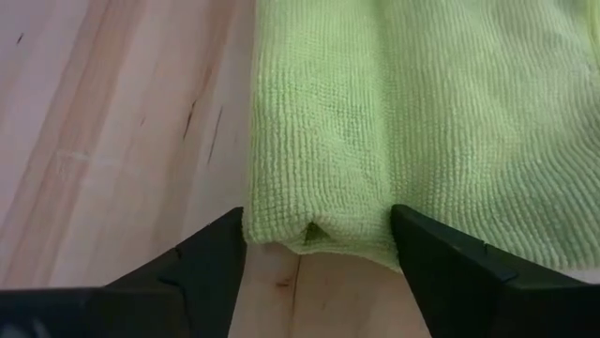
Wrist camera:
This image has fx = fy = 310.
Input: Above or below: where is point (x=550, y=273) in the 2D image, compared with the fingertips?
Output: below
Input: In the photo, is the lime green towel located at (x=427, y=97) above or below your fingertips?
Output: above
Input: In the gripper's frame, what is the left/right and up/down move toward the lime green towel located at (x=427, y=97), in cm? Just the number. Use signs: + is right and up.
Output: [+4.1, +3.9]
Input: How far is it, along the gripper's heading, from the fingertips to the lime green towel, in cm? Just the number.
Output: 2.7
